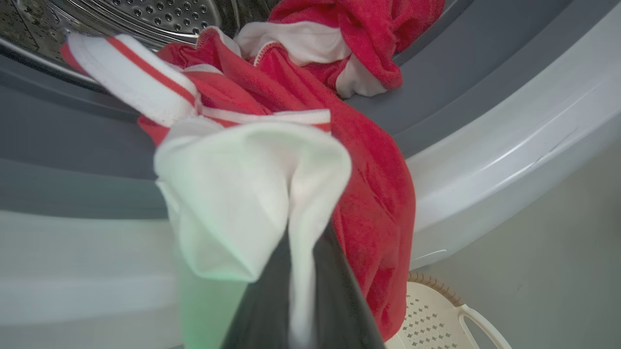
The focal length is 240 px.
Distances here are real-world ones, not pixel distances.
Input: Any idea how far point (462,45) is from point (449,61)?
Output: 0.9 cm
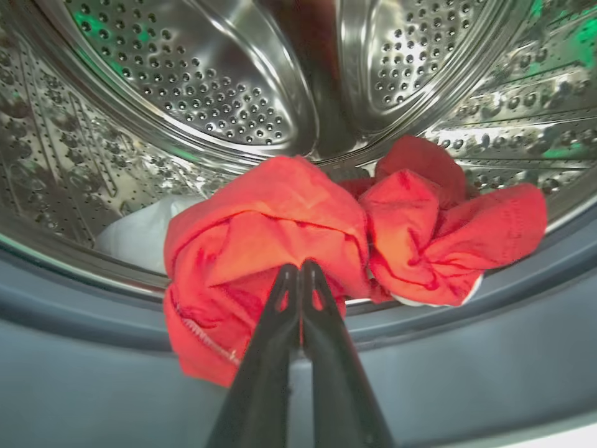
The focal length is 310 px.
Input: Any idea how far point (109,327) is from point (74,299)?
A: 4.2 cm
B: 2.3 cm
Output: B
